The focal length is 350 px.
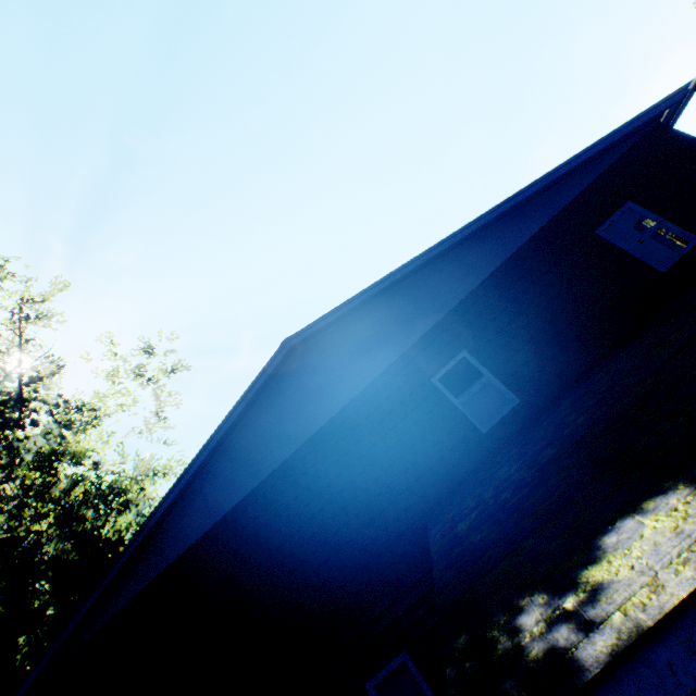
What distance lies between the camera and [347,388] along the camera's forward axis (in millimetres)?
8602

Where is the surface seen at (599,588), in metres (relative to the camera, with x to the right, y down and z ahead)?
(1.86, 1.78, 2.56)

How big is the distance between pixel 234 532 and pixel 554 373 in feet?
26.7

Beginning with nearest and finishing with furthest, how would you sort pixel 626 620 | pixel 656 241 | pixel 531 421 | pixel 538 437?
pixel 626 620, pixel 538 437, pixel 531 421, pixel 656 241

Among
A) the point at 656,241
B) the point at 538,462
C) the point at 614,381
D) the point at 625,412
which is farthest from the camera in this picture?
the point at 656,241

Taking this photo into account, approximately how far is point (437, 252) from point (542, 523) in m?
6.21

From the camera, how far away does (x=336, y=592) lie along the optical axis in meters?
7.31

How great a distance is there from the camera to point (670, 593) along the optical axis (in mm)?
2148

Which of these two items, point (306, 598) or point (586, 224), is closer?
point (306, 598)

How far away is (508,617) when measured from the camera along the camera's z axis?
3029 millimetres

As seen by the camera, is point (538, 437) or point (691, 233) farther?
point (691, 233)

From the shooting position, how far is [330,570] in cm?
748

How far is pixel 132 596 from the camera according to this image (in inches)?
341

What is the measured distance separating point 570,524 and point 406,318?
19.2 feet

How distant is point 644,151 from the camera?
8141mm

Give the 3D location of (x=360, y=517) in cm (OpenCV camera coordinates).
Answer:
(27, 370, 761)

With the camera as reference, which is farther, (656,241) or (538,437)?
(656,241)

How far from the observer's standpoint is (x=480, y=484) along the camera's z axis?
21.2 ft

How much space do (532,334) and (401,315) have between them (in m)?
2.96

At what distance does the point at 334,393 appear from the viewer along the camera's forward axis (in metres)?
8.67

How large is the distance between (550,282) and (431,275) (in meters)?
2.68

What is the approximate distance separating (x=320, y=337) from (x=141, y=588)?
7.67 m

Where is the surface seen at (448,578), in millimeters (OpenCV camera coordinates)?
(1274, 2912, 4406)
